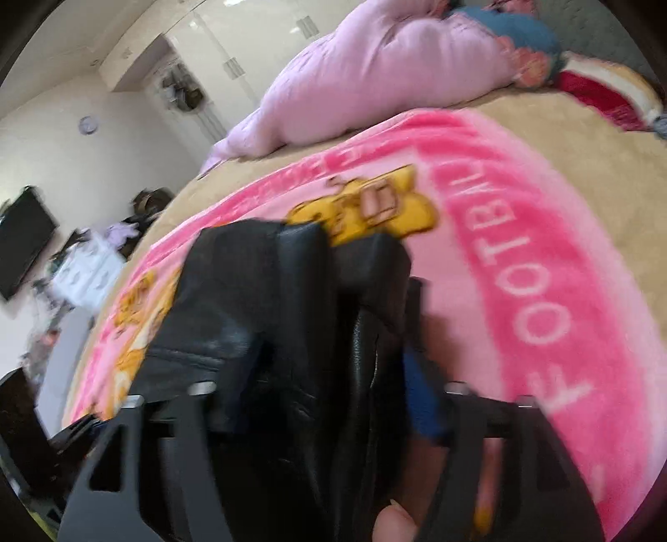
> which one is more distant the spot at column 448, row 405 or the spot at column 481, row 316
the spot at column 481, row 316
> Check whether the distance from the camera to the spot at column 168, row 114 exceeds 100 centimetres.
yes
> Which sits further from the lens, the spot at column 204, row 136 or the spot at column 305, row 402?
the spot at column 204, row 136
> From where this photo was taken, how far away is the spot at column 382, row 360, in cm?
9.4 centimetres
